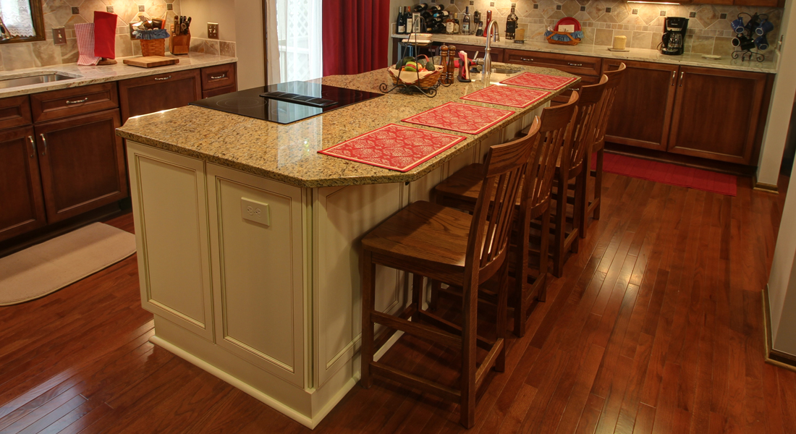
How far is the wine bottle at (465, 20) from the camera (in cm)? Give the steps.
Opposite edges: (467, 6), (466, 34)
Real size ≈ 30.0 cm
Apparent size = sqrt((467 - 466)^2 + (34 - 6)^2) = 28 px
Focal length ≈ 590 px
Distance from the camera = focal length * real size / apparent size = 590 * 30.0 / 28 = 632.1 cm
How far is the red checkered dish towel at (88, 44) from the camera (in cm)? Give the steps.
Opposite edges: (86, 23), (89, 65)
Real size ≈ 27.3 cm
Apparent size = sqrt((89 - 86)^2 + (65 - 23)^2) = 42 px
Distance from the camera = focal length * real size / apparent size = 590 * 27.3 / 42 = 383.5 cm
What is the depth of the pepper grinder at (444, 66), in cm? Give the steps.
Opposite edges: (444, 45), (443, 84)
Real size ≈ 21.5 cm
Apparent size = sqrt((444 - 443)^2 + (84 - 45)^2) = 39 px
Distance from the camera = focal length * real size / apparent size = 590 * 21.5 / 39 = 325.3 cm
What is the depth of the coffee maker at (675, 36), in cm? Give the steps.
Opposite edges: (676, 17), (670, 54)
Real size ≈ 33.4 cm
Apparent size = sqrt((676 - 670)^2 + (54 - 17)^2) = 37 px
Distance from the camera = focal length * real size / apparent size = 590 * 33.4 / 37 = 532.6 cm
